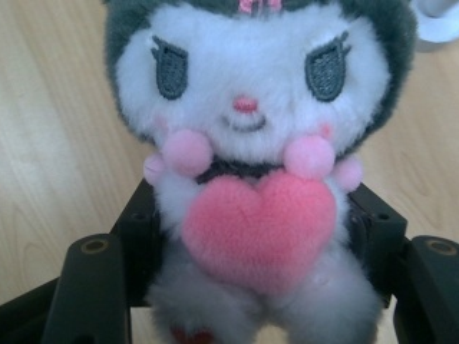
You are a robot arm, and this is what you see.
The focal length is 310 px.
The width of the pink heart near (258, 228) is 30 mm.
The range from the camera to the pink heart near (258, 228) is 65 mm.
